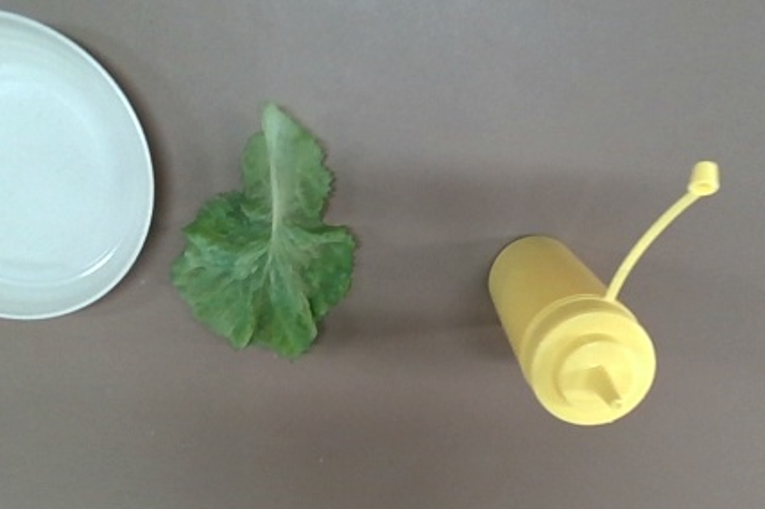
Question: Is it accurate to tell a viewer of this photo that the yellow squeeze bottle at 586,359 sits on the left side of the leaf?
Answer: no

Question: If a crop mistakenly cut the leaf out of the photo, which half was kept, left or right?
Answer: right

Question: If you swept your gaze across the photo from one side edge to the other, which edge, left or right, should you start from to reach the yellow squeeze bottle at 586,359 as early as possible?
Answer: right

Question: Suppose the image is mirrored top-to-bottom; is the yellow squeeze bottle at 586,359 then positioned lower in it than the leaf?
Answer: no

